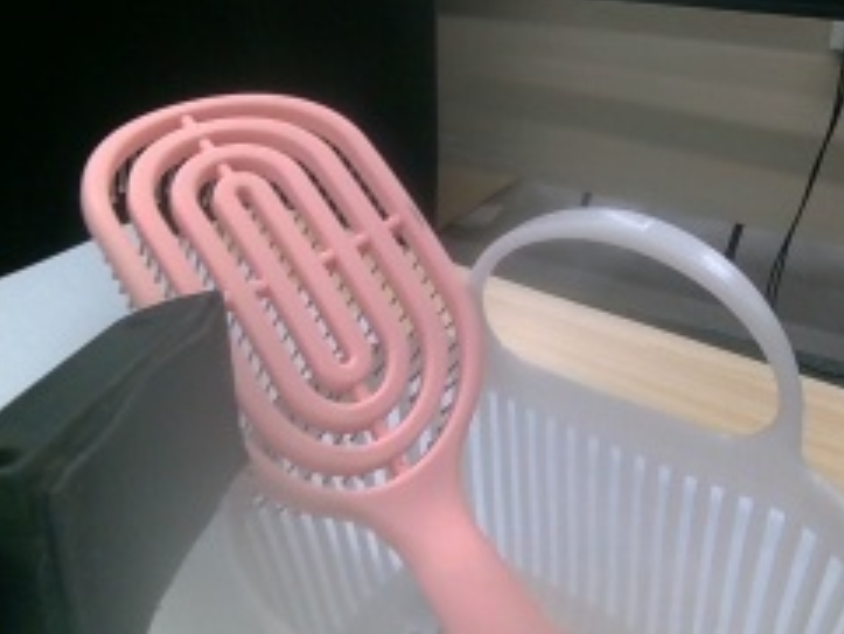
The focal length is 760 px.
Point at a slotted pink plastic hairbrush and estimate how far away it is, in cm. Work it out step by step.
Pixel: (257, 194)
Edges: (256, 479), (478, 325)
Span in the image = sqrt((478 - 256)**2 + (479 - 325)**2) = 270 px
Actual span ~ 6.4 cm
Depth = focal length * actual span / span in the image = 760 * 6.4 / 270 = 18.0 cm
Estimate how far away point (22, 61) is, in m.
1.168
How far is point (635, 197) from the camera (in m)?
1.569
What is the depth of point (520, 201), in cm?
199.5
